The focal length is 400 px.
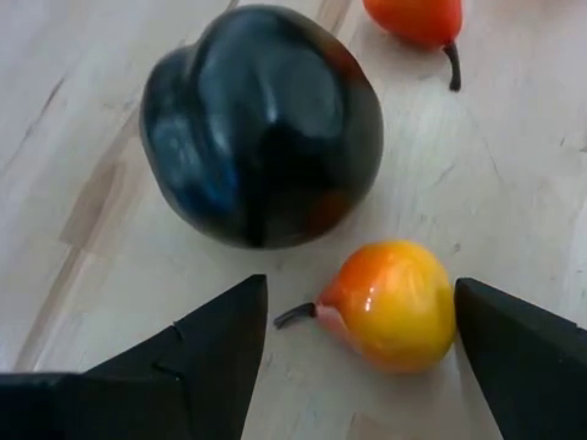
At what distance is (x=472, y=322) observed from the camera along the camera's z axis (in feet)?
0.302

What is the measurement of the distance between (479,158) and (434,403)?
0.236 ft

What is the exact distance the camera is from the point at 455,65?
0.127 m

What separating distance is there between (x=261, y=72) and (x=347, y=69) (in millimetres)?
21

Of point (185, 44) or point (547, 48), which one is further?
point (185, 44)

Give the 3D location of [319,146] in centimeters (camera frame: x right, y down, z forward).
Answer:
(0.5, -1.5, 7.9)

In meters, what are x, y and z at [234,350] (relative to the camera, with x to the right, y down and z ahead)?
(-0.012, 0.026, 0.080)

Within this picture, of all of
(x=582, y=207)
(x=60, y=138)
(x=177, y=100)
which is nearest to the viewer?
(x=177, y=100)

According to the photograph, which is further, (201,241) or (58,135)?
(58,135)

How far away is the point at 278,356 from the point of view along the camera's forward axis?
0.363 feet

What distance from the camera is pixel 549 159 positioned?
11.2cm

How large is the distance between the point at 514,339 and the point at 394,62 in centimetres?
9.7

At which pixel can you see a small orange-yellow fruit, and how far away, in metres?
(390, 303), 0.086 metres

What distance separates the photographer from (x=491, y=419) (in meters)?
0.095

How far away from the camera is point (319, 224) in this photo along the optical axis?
0.298 feet

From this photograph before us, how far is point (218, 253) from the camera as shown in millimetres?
124

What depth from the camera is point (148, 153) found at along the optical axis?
0.090 meters

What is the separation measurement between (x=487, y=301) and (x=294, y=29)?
0.239 ft
